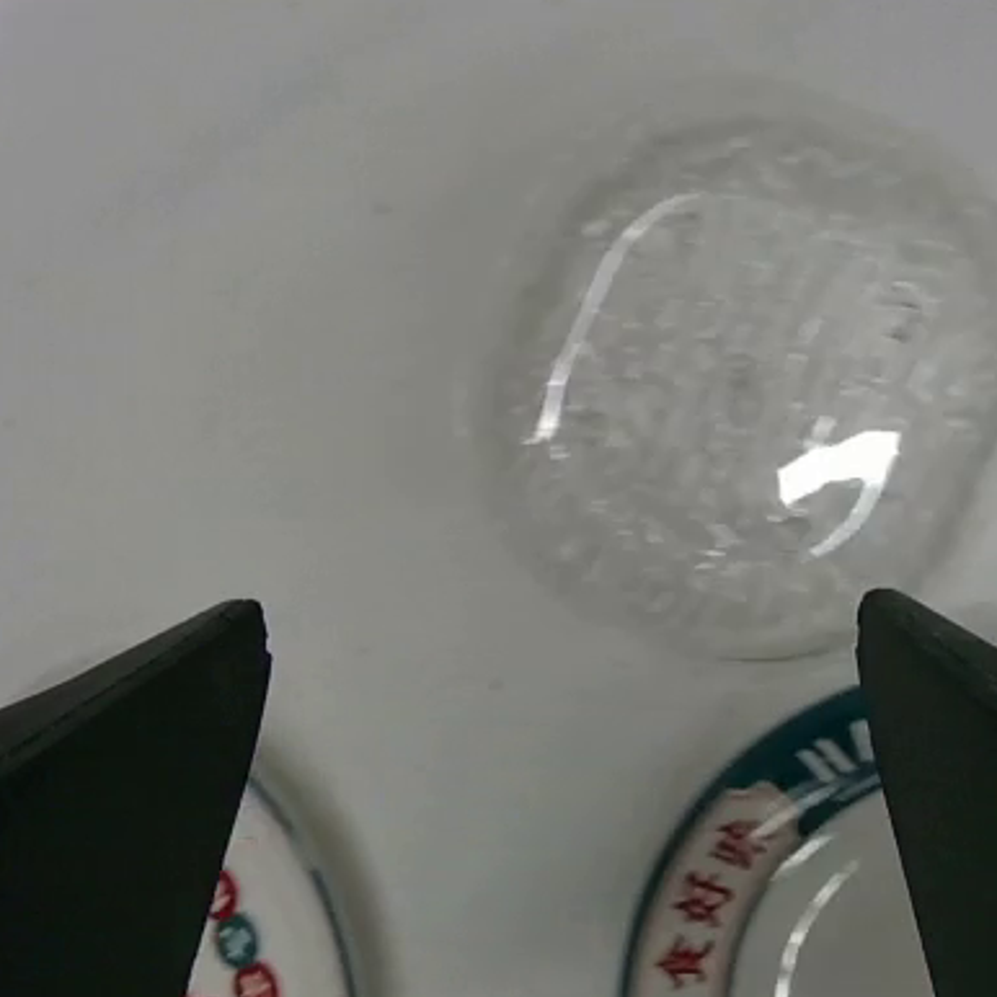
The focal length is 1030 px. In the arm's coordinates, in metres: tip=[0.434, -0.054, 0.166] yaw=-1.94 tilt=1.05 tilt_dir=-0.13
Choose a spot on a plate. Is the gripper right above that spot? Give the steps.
Plate: pixel (773, 980)
Where the gripper would land: (772, 614)
Error right in the picture ≈ -0.003 m
Error up in the picture ≈ -0.093 m
Picture right, in the arm's axes = (cos(yaw), sin(yaw)) = (cos(-1.94), sin(-1.94)) = (-0.361, -0.933)
Picture up, in the arm's axes = (-sin(yaw), cos(yaw)) = (0.933, -0.361)
Move = error right * picture right + error up * picture up = -0.003 * (-0.361, -0.933) + (-0.093) * (0.933, -0.361) = (-0.086, 0.036) m
New position = tip + move = (0.434, -0.054) + (-0.086, 0.036) = (0.348, -0.018) m
Distance to move = sqrt((-0.086)^2 + 0.036^2) = 0.093 m
Lined up (within 0.02 m)? 0.093 >= 0.02, so no
